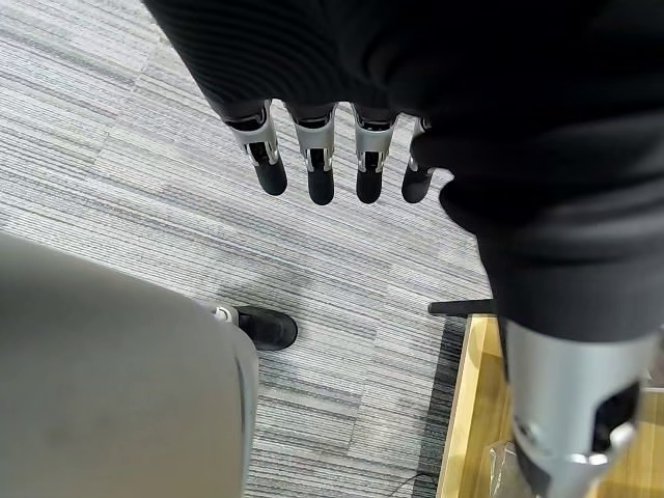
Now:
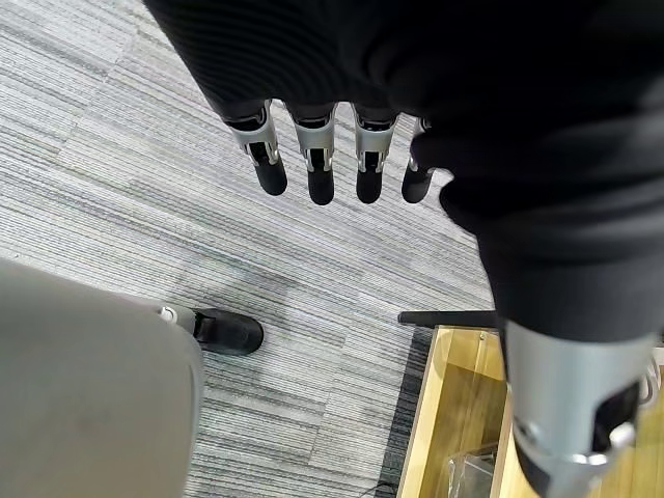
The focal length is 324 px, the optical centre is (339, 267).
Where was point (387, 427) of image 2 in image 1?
[423, 418]
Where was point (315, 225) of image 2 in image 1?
[341, 220]
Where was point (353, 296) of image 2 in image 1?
[382, 288]
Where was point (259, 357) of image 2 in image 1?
[294, 351]
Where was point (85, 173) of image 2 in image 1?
[120, 181]
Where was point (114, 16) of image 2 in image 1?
[137, 25]
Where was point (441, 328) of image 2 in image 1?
[475, 317]
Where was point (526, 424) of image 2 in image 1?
on the gripper
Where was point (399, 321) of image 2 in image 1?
[430, 311]
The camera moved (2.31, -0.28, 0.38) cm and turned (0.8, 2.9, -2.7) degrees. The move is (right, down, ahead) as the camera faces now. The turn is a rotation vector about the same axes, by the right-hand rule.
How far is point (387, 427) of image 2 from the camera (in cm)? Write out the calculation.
Same point in image 1: (423, 418)
Lens distortion: small
Corrected for the turn = (423, 418) rotated by (-0.8, -2.9, 2.7) degrees = (399, 425)
Shift in x = 399 - 387 = 12 px
Pixels from centre = 399 - 339 = 60 px
Depth = (focal length * move right - pixels from centre * move ahead) / shift = (324 * 2.31 - 60 * 0.38) / 12 = (748.44 - 22.8) / 12 = 725.64 / 12 = 60.5 cm
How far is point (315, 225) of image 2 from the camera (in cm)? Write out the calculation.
Same point in image 1: (341, 220)
Lens distortion: small
Corrected for the turn = (341, 220) rotated by (-0.8, -2.9, 2.7) degrees = (327, 224)
Shift in x = 327 - 315 = 12 px
Pixels from centre = 327 - 339 = -12 px
Depth = (focal length * move right - pixels from centre * move ahead) / shift = (324 * 2.31 - (-12) * 0.38) / 12 = (748.44 - (-4.56)) / 12 = 753 / 12 = 62.8 cm
